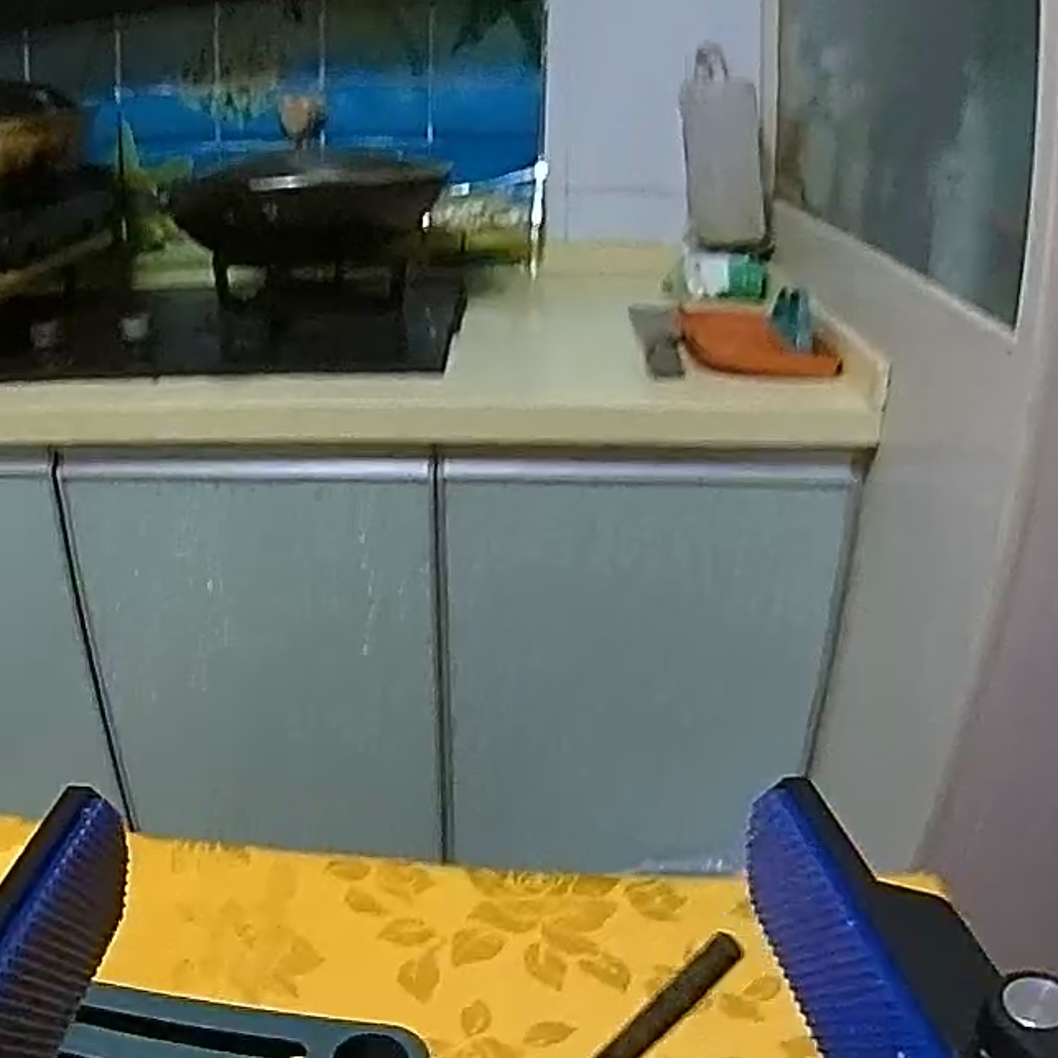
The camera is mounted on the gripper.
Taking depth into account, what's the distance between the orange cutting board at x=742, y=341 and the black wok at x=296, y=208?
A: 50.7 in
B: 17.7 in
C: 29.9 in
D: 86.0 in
B
